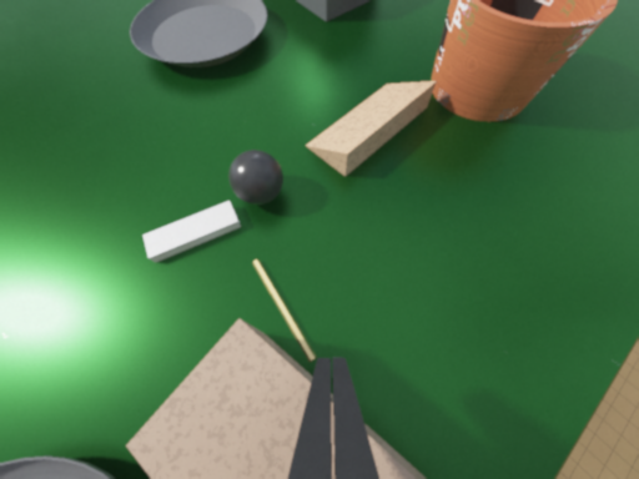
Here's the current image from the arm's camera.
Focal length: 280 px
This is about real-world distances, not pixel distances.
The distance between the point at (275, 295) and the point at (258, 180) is 7.9 cm.
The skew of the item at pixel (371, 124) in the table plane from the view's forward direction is 48 deg.
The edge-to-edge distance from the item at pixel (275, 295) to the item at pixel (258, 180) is 4.2 cm.
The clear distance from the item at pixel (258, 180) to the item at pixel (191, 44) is 13.8 cm.
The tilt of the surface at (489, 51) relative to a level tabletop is 85 deg.
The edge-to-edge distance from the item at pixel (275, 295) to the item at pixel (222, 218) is 3.3 cm.
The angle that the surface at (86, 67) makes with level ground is 0 deg.
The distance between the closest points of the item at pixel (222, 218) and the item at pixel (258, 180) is 0.8 cm.
